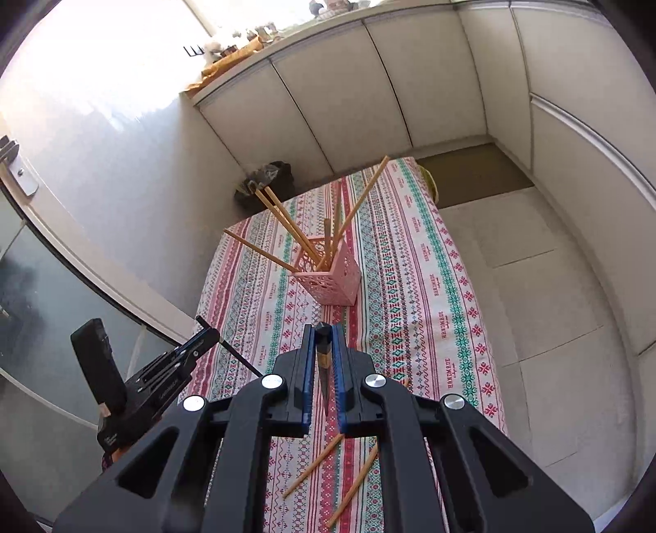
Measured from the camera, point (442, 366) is 285 millimetres away.
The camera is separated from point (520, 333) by 490 millimetres.
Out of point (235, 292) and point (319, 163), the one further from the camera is point (319, 163).
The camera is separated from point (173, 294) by 645 millimetres.
